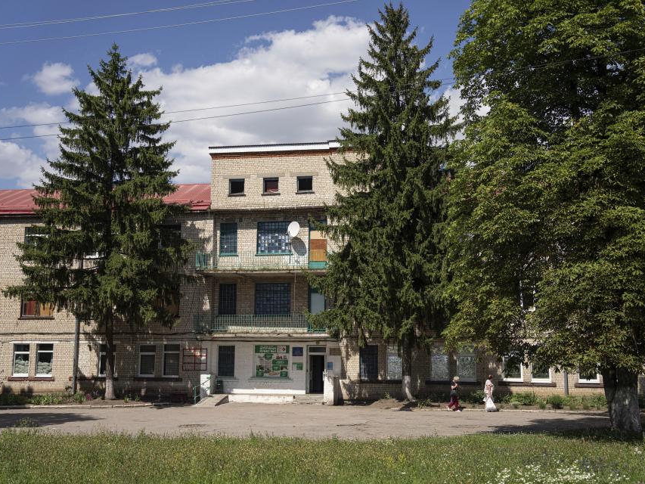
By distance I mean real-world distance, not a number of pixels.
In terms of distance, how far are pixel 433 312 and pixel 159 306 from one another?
42.4 ft

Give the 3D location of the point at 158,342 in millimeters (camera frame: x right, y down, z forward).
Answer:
(-8586, 5282, 32047)

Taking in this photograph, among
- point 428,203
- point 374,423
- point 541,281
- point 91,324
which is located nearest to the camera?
point 541,281

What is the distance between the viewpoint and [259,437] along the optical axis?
1557 centimetres

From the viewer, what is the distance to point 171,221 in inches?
1302

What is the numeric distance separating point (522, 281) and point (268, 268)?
16.6 m

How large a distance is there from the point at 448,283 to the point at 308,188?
33.9ft

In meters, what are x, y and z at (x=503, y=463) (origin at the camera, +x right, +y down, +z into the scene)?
(3.26, 3.99, 11.10)

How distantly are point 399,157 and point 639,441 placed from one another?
15.8 m

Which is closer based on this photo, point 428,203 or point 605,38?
point 605,38

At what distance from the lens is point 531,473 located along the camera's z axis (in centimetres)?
987

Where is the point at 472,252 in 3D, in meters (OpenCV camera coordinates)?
(4.28, 0.31, 17.49)

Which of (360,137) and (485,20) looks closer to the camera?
(485,20)

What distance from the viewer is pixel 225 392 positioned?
31330 millimetres

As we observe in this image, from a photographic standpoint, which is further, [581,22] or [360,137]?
[360,137]

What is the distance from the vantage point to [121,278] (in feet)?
89.6

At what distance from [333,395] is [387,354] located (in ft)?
12.0

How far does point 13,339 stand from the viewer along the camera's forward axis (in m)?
32.9

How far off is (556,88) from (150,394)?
79.6 feet

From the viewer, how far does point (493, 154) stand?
16.7 metres

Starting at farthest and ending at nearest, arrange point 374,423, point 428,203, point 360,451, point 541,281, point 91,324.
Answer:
point 91,324 > point 428,203 > point 374,423 > point 541,281 > point 360,451

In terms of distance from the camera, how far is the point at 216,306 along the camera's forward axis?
32356 mm

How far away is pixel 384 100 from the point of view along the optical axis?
91.5 feet
